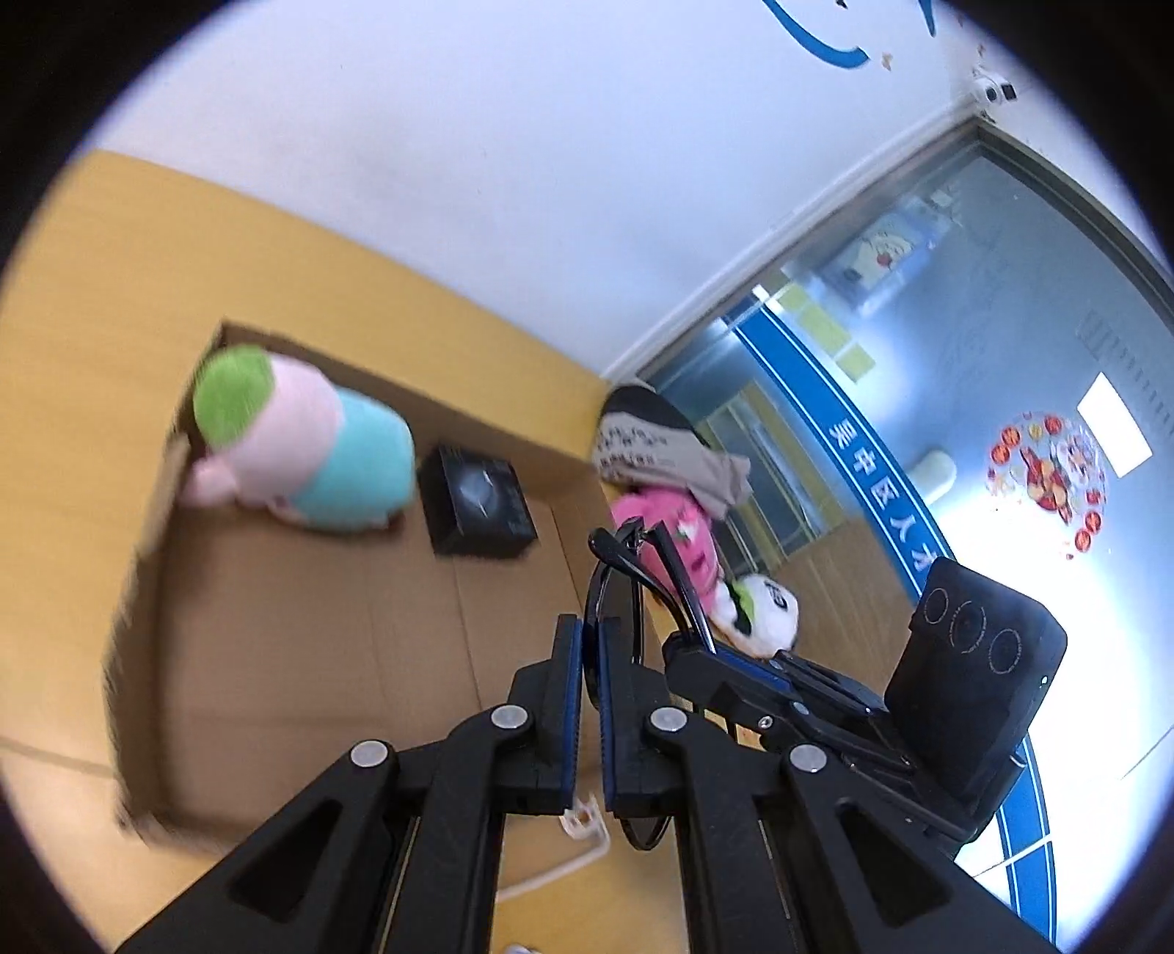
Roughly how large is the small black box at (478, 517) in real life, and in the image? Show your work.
Physical span ≈ 11.1 cm
Edge pixels: (462, 447), (489, 559)
Span in the image = √((489 − 462)² + (559 − 447)²) = 115 px
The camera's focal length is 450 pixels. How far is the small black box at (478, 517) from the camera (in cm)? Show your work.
Depth = focal length × physical span ÷ span in the image = 450 × 11.1 ÷ 115 = 43.4 cm
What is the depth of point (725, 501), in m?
0.711
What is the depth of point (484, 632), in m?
0.376
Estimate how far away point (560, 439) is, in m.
0.724
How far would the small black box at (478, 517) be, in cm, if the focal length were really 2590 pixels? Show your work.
Depth = focal length × physical span ÷ span in the image = 2590 × 11.1 ÷ 115 = 250.0 cm
